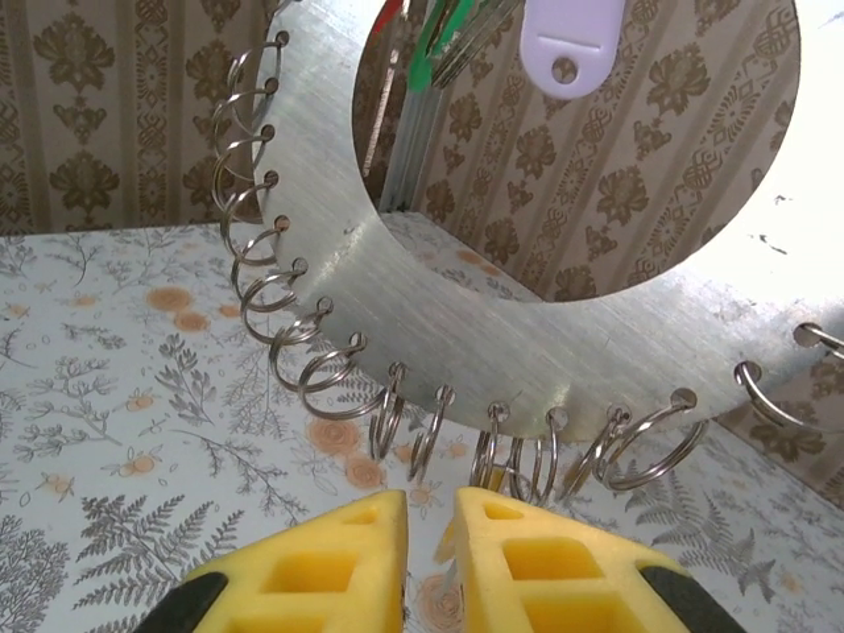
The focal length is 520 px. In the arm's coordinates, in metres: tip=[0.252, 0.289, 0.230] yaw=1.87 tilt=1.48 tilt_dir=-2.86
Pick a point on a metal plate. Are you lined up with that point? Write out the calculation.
Metal plate: at (725, 309)
Where the gripper would land if lowered straight down: below the image
Error right in the image ≈ 0.042 m
Error up in the image ≈ 0.016 m
Image right, in the arm's axes = (cos(yaw), sin(yaw)) = (cos(1.87), sin(1.87)) = (-0.295, 0.956)
Image up, in the arm's axes = (-sin(yaw), cos(yaw)) = (-0.956, -0.295)
Move = error right × image right + error up × image up = 0.042 × (-0.295, 0.956) + 0.016 × (-0.956, -0.295) = (-0.028, 0.035) m
Target = tip + move = (0.252, 0.289) + (-0.028, 0.035) = (0.224, 0.324) m
Length of the move = √((-0.028)² + 0.035²) = 0.045 m
Lined up (within 0.02 m)? 0.045 ≥ 0.02, so no
